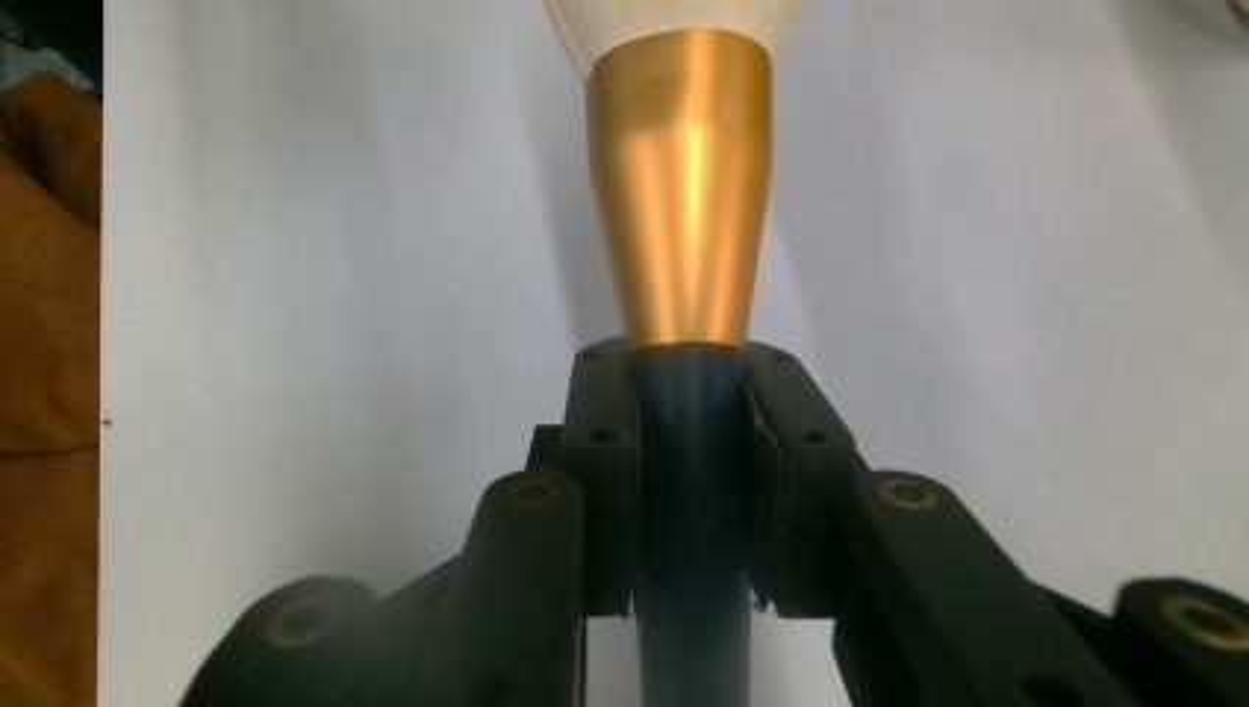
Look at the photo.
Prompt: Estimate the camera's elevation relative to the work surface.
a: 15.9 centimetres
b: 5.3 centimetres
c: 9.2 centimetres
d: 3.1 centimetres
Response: a: 15.9 centimetres

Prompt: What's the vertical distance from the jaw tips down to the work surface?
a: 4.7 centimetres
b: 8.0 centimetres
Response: a: 4.7 centimetres

